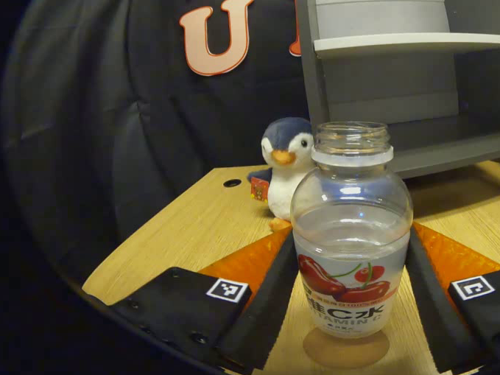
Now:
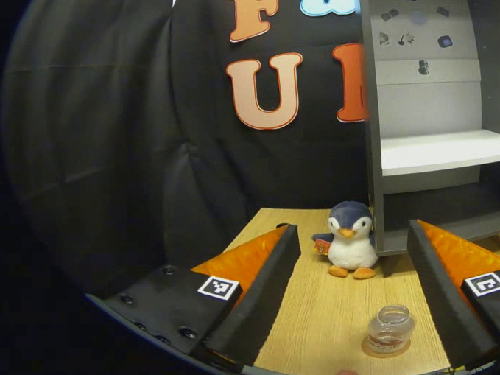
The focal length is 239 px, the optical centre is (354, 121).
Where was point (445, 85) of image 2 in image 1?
[404, 3]
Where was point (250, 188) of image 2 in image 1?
[203, 148]
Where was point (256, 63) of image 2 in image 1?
[208, 9]
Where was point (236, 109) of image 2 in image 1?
[186, 58]
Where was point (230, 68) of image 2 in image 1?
[183, 19]
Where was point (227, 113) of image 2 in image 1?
[179, 65]
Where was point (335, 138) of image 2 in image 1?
[288, 75]
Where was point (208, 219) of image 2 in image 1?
[160, 187]
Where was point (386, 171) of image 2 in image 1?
[318, 43]
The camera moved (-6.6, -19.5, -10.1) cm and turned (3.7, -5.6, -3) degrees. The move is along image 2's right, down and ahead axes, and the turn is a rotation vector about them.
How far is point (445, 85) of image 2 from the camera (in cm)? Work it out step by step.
Match in image 1: (404, 3)
Lens distortion: too large to triangulate
Estimated depth ≈ 67.6 cm
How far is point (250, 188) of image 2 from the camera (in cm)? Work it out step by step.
Match in image 1: (203, 148)
Lens distortion: too large to triangulate
Estimated depth ≈ 92.3 cm
